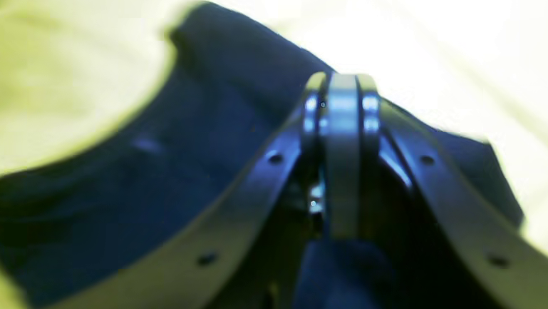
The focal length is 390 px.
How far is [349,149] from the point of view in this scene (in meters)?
0.092

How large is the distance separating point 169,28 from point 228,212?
0.269 meters

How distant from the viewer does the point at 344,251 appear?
23.8 cm

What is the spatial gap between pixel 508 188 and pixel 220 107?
0.202 metres

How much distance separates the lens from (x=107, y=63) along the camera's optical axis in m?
0.311

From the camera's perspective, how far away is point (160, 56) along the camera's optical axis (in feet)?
1.000

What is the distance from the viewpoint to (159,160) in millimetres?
274

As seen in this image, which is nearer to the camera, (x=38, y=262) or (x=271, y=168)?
(x=271, y=168)

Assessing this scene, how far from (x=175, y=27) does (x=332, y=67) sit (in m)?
0.123

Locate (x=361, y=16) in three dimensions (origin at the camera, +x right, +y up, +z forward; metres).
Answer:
(0.067, 0.107, 0.287)

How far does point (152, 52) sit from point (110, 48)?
1.28 inches

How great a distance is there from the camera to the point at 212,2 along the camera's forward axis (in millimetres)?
307

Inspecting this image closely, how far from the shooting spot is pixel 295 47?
0.284 metres

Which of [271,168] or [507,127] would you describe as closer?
[271,168]

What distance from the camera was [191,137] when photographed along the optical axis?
0.905 feet

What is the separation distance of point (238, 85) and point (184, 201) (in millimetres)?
85

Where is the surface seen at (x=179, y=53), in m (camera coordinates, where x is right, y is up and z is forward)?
(-0.067, 0.074, 0.297)

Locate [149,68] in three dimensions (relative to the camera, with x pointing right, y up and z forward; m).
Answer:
(-0.089, 0.064, 0.304)

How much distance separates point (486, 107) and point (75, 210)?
278 millimetres

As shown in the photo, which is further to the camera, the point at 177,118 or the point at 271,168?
the point at 177,118

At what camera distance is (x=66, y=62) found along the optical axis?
31.7 cm
